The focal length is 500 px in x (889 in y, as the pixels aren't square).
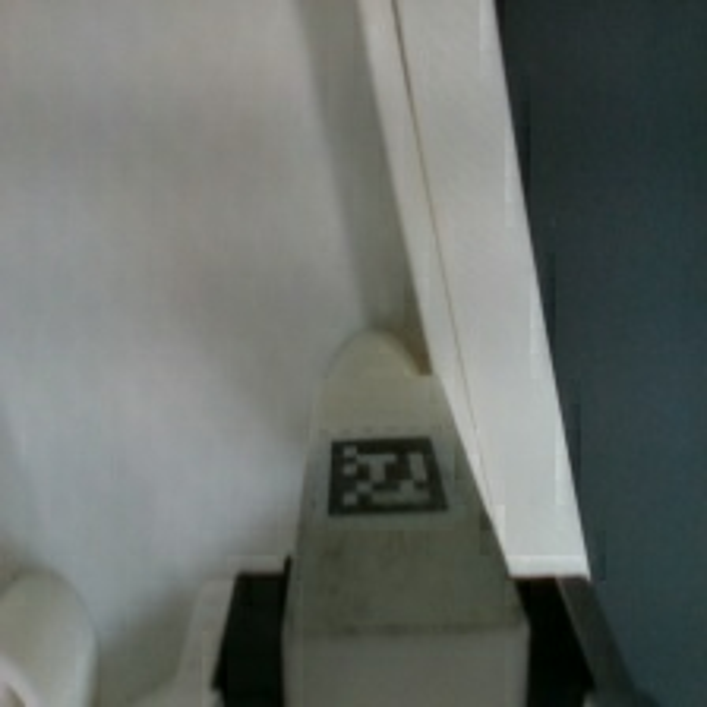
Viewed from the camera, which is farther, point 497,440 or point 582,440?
point 582,440

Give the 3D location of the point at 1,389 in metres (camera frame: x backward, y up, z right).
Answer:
(-0.149, -0.007, -0.106)

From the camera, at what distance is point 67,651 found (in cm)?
15.2

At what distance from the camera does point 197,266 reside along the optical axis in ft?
0.473

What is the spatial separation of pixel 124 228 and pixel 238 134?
0.119 ft

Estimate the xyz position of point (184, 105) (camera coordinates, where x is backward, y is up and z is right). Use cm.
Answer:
(-13.8, 3.8, -4.8)

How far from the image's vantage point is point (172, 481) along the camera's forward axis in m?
0.153

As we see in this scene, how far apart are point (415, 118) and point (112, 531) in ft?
0.378

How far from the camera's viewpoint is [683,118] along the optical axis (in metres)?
0.143

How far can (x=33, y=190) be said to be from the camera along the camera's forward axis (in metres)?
0.141

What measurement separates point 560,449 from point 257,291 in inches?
3.41

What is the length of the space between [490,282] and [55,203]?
0.396 ft

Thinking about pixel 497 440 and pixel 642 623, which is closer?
pixel 497 440

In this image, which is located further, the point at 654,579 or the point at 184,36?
the point at 654,579

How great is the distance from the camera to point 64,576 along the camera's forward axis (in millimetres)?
156

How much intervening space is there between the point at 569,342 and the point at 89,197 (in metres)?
0.142

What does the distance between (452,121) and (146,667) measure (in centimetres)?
13.3

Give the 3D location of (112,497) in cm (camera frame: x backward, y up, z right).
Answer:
(-15.3, -2.6, -7.5)

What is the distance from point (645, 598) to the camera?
0.162 metres

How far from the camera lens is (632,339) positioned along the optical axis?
151mm

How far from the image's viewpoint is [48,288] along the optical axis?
0.145 metres
